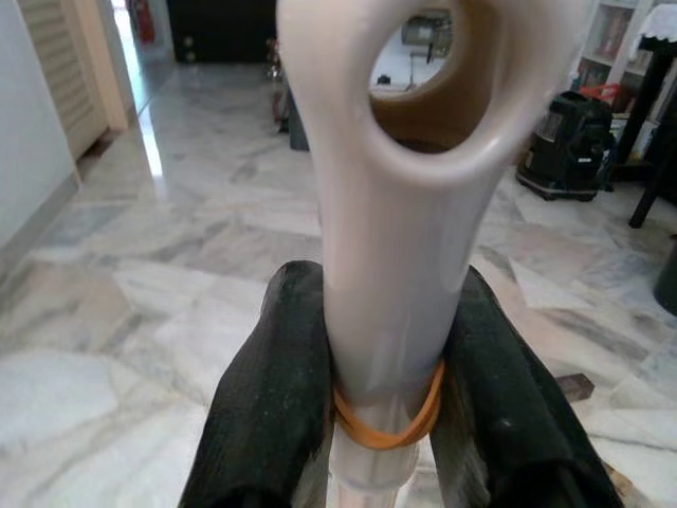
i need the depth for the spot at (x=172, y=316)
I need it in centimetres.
Close to 118 centimetres.
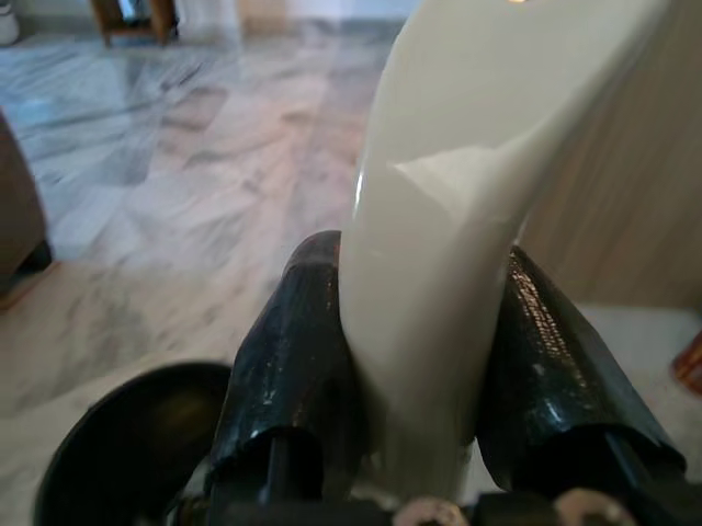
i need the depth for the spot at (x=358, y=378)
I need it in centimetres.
Close to 6 centimetres.
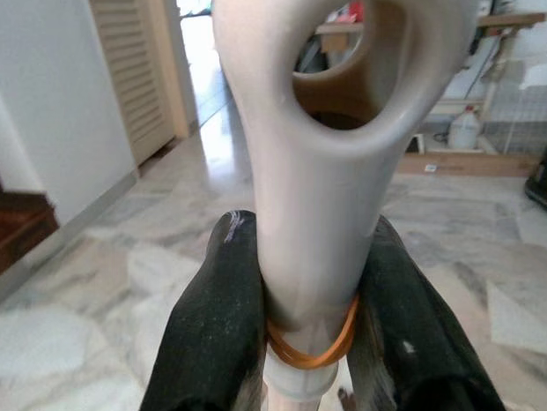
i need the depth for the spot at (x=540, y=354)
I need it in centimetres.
Close to 93 centimetres.
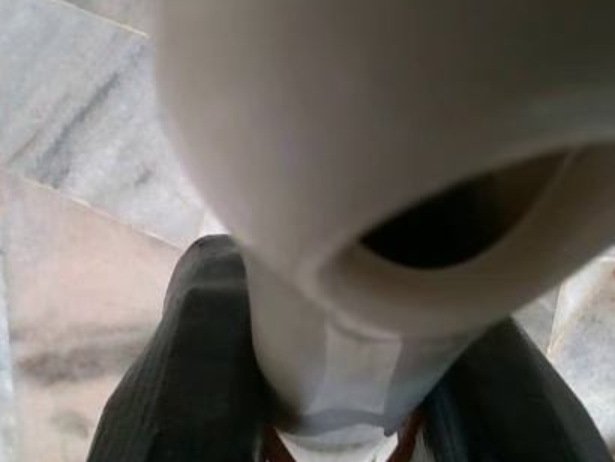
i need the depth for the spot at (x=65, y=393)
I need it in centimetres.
Close to 81 centimetres.
